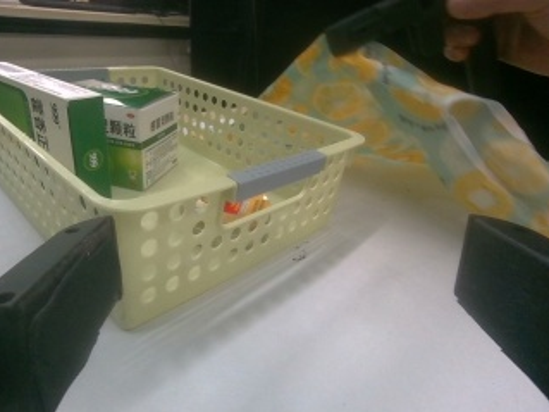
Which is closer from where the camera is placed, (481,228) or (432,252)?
(481,228)

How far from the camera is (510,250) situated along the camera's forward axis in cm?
7.9

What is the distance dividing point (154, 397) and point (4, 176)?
8.68 inches

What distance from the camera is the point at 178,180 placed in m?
0.361

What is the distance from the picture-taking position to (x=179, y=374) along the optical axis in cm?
18.0

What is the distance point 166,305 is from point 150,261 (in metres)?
0.040

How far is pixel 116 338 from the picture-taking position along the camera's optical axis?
19.2 cm

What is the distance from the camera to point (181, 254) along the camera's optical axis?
0.197 metres

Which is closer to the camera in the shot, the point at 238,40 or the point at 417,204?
the point at 417,204

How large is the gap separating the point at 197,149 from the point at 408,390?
31.8cm

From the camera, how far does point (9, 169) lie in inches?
10.22

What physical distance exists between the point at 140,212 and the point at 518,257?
0.436 ft

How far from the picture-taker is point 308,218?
288 millimetres

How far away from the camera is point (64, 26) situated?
40.67 inches

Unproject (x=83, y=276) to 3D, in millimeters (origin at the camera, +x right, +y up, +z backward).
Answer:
(-39, -15, -74)

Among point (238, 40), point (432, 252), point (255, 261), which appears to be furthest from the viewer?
point (238, 40)

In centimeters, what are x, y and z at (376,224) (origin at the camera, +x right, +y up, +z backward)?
(9.1, -1.7, -34.5)

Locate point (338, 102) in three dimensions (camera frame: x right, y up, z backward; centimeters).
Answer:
(5.9, 9.7, -35.5)

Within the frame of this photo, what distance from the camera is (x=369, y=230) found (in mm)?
335

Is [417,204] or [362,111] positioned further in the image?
[417,204]

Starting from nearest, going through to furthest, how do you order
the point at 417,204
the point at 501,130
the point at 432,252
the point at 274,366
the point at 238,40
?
the point at 274,366 → the point at 501,130 → the point at 432,252 → the point at 417,204 → the point at 238,40

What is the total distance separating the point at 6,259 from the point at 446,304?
29.4cm

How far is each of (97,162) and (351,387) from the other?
227mm
